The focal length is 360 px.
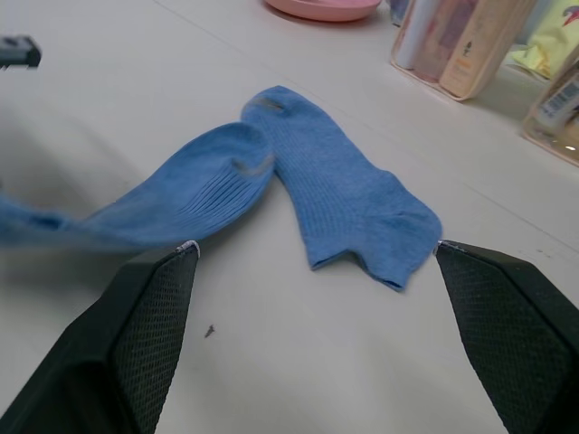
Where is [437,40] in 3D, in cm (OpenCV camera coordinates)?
(16.1, -19.4, 37.9)

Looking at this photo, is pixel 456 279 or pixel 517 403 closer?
pixel 517 403

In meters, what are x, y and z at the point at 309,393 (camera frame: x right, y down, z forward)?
(0.009, 0.078, 0.157)

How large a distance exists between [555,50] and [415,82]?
208 mm

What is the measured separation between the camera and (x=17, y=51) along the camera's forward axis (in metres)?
0.155

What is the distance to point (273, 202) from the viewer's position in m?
0.238

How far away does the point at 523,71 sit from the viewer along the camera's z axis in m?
0.473

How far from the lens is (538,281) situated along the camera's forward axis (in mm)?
70

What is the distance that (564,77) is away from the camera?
0.307 metres

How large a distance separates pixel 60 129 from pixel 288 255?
20.0cm

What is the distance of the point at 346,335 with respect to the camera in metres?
0.180

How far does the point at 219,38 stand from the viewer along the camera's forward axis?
0.415m

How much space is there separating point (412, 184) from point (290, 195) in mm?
98

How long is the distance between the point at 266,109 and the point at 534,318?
0.895ft

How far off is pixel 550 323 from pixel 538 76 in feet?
1.762

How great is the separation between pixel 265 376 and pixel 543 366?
122mm

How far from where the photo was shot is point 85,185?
0.227 metres

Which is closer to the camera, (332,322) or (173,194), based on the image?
(332,322)

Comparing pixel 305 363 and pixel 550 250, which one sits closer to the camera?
pixel 305 363

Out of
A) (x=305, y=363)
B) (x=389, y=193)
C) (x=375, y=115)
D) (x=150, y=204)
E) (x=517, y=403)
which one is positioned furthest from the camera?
(x=375, y=115)

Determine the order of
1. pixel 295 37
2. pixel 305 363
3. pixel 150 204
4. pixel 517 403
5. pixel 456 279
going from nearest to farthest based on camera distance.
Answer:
pixel 517 403
pixel 456 279
pixel 305 363
pixel 150 204
pixel 295 37

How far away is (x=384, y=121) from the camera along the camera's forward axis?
0.330 m

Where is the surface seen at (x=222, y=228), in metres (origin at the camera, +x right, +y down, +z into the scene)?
(-0.039, 0.006, 0.208)
